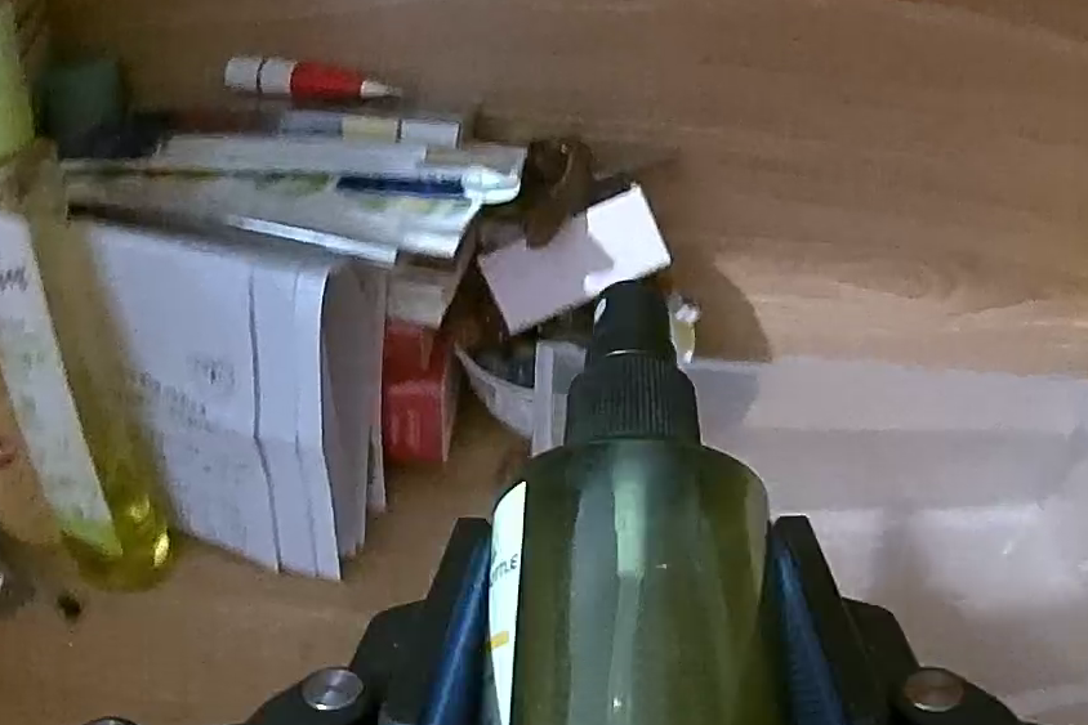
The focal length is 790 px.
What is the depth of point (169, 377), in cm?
23.1
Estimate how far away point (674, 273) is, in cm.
40.0
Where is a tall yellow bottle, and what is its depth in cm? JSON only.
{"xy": [44, 313], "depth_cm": 19.5}
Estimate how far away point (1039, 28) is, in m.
0.323
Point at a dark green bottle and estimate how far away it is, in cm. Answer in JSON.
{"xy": [632, 662], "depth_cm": 8.1}
